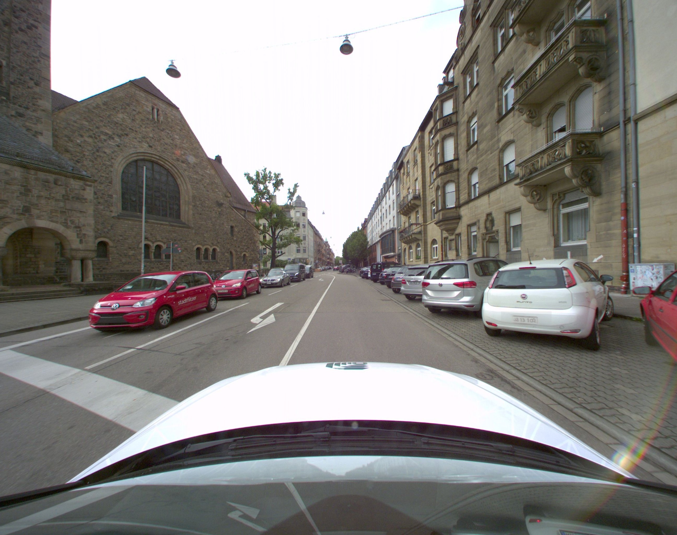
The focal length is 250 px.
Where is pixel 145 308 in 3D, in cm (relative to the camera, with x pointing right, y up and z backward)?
(-479, -102, -614)

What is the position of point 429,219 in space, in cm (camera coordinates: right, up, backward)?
(880, 469, -2594)

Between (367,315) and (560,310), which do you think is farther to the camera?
(367,315)

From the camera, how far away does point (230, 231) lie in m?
34.7

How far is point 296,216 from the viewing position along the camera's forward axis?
7330cm

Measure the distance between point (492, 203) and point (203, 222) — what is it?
29.0 meters

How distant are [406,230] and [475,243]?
12.3m

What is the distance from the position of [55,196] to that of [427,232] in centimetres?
2753

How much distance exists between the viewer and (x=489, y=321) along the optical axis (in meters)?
4.89

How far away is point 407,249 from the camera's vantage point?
33.3 meters

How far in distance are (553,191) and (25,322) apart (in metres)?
19.3

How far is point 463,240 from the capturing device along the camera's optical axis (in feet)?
61.6

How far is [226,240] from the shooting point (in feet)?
106

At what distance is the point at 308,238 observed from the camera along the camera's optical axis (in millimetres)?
76499

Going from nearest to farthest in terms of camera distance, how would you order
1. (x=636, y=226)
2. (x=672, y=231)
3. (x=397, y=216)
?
(x=672, y=231)
(x=636, y=226)
(x=397, y=216)

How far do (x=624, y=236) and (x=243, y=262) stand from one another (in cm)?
3681

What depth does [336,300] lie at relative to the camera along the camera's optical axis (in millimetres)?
11474

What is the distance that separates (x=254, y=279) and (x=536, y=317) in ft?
41.9

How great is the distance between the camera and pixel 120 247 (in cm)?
2210

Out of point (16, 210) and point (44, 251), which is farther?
point (44, 251)

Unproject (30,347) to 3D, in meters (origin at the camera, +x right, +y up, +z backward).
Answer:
(-6.57, -1.69, -5.32)

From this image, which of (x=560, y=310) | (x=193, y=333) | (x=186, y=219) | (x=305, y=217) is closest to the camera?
(x=560, y=310)
